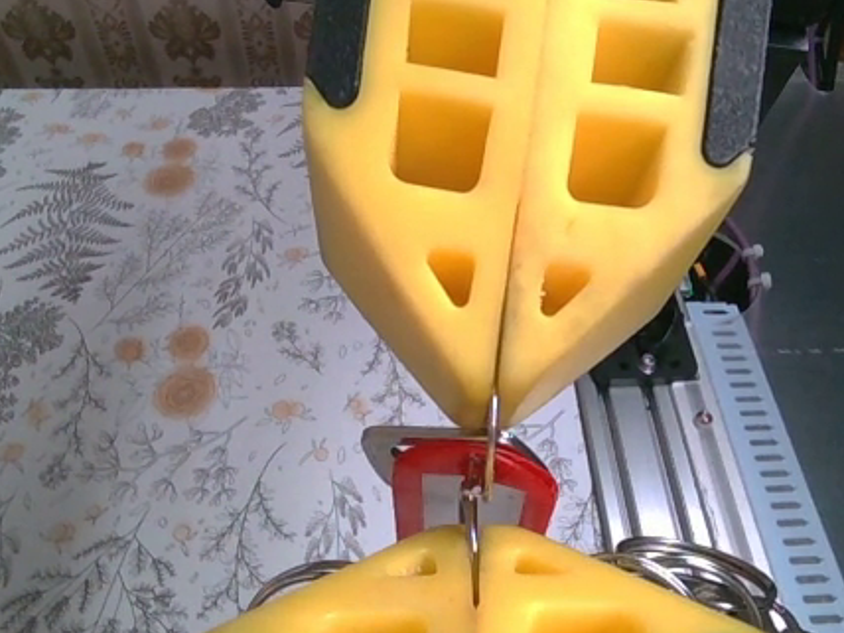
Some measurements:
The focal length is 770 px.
Which vertical edge of the frame is the closest one to the slotted aluminium rail at pixel (750, 456), right or left?
Answer:
Right
Would the claim 'the red-headed key at pixel (417, 488) sits to the left of the slotted aluminium rail at pixel (750, 456) from the camera's view' be accurate?
Answer:
Yes
Would the lens need a longer focus distance for the red-headed key at pixel (417, 488) than for the slotted aluminium rail at pixel (750, 456)?
Answer:
No
If the red-headed key at pixel (417, 488) gets picked up only if it is not farther from the camera than the slotted aluminium rail at pixel (750, 456), does the red-headed key at pixel (417, 488) get picked up?
Answer:
Yes
